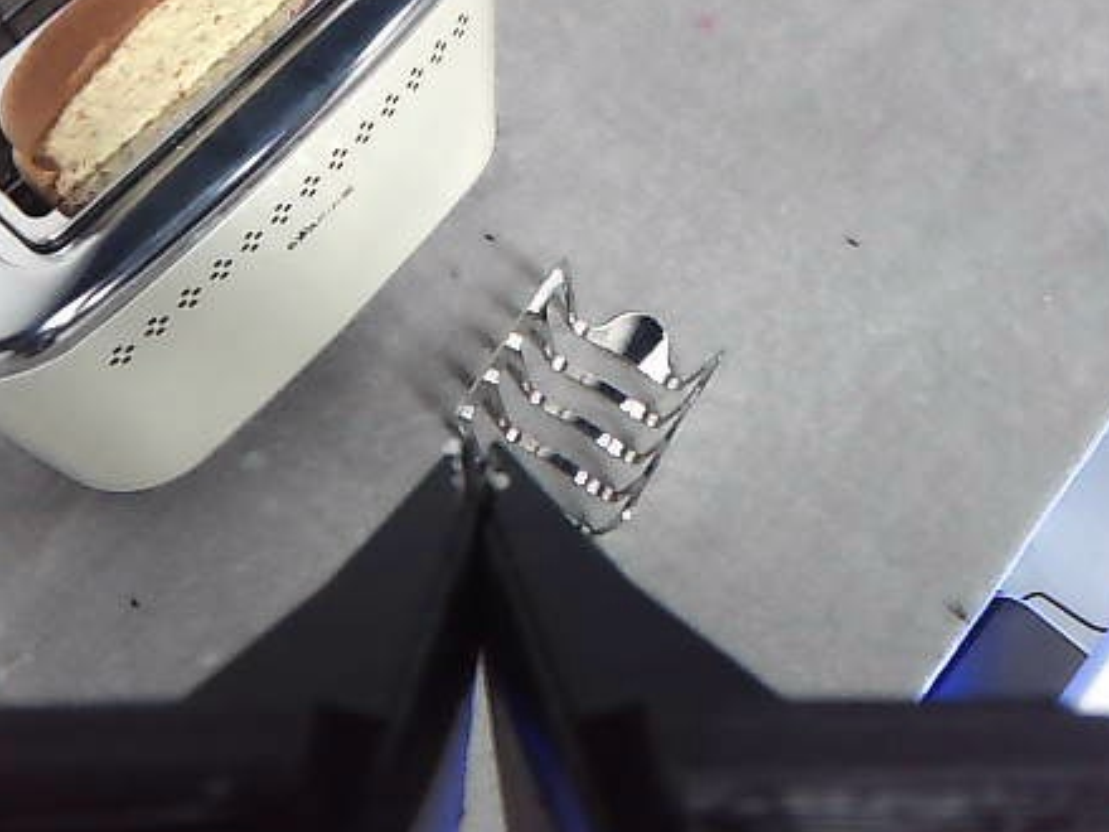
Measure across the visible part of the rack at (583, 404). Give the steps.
Physical span ≈ 8.4 cm
Opposite edges: (495, 352), (665, 451)
Apparent span = sqrt((665 - 495)^2 + (451 - 352)^2) = 197 px
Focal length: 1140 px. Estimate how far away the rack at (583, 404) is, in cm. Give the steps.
Distance from the camera = focal length * physical span / apparent span = 1140 * 8.4 / 197 = 48.6 cm
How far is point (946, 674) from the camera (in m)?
0.455
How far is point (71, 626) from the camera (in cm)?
46.9
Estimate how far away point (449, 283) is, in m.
0.523
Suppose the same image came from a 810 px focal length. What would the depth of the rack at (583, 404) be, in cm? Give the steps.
Distance from the camera = focal length * physical span / apparent span = 810 * 8.4 / 197 = 34.5 cm
